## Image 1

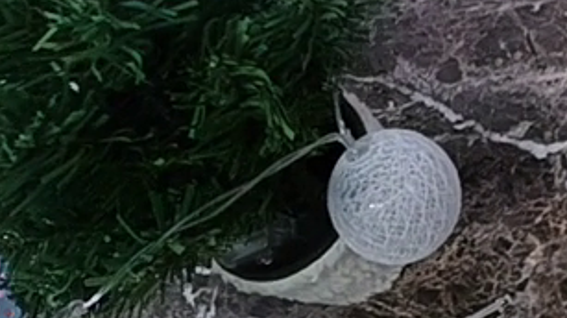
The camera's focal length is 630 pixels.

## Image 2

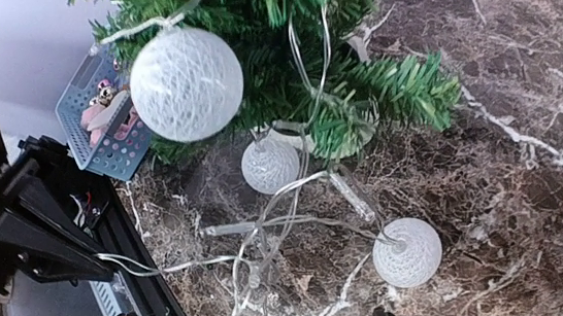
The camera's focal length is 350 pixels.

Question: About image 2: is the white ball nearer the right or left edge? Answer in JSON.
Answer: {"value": "left"}

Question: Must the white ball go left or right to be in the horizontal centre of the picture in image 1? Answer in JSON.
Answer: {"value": "left"}

